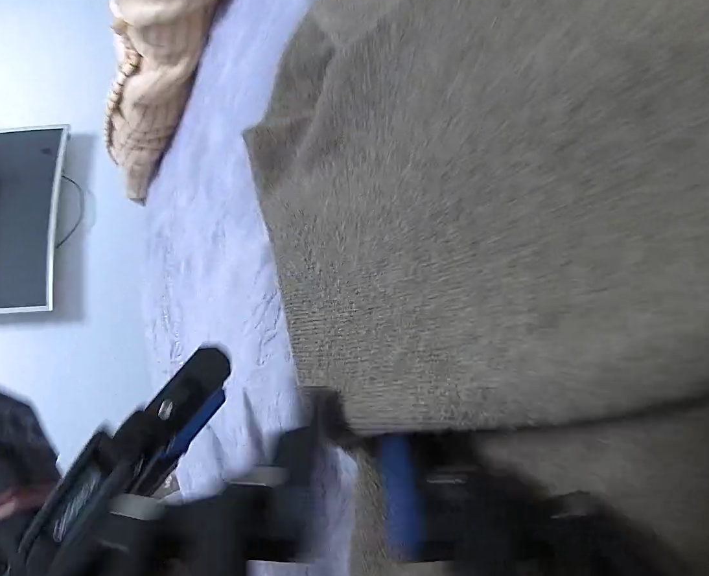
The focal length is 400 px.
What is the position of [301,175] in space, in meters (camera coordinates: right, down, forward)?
(-0.022, -0.046, 0.160)

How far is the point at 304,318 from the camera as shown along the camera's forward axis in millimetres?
154

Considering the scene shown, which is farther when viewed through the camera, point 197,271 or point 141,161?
point 141,161

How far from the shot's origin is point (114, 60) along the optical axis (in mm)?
1292

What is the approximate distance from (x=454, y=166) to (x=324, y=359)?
82 mm

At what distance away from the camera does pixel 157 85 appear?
0.461 m

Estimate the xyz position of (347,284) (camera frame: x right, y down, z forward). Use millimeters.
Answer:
(-2, -1, 134)

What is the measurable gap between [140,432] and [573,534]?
15.6 cm

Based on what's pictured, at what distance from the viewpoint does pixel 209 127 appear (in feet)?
1.093

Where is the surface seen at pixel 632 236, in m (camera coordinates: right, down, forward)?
(0.052, -0.010, 0.061)

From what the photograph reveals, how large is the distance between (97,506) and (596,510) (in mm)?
156

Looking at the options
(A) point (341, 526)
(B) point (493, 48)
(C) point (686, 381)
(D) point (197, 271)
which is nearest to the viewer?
(C) point (686, 381)

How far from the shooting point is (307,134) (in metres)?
0.158

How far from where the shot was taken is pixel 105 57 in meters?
1.266

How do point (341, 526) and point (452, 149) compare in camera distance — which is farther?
point (341, 526)

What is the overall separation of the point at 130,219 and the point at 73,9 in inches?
46.77

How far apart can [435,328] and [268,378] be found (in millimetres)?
139

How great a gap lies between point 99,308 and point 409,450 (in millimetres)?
1417

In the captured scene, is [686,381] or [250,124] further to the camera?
[250,124]

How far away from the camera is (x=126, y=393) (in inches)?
46.74

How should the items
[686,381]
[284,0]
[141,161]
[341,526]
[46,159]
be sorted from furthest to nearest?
[46,159] > [141,161] > [284,0] > [341,526] > [686,381]

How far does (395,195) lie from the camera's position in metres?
0.116

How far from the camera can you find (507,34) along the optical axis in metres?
0.078
